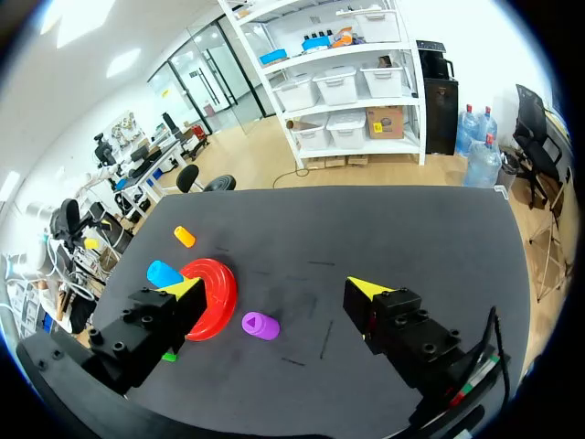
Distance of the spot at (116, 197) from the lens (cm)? about 258.6 centimetres
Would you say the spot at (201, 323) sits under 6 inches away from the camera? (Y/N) N
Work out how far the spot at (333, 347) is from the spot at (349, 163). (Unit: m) about 1.509 metres
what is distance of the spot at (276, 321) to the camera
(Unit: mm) about 254 millimetres
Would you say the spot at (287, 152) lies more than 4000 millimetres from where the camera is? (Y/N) N
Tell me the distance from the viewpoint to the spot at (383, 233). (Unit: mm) about 285 millimetres
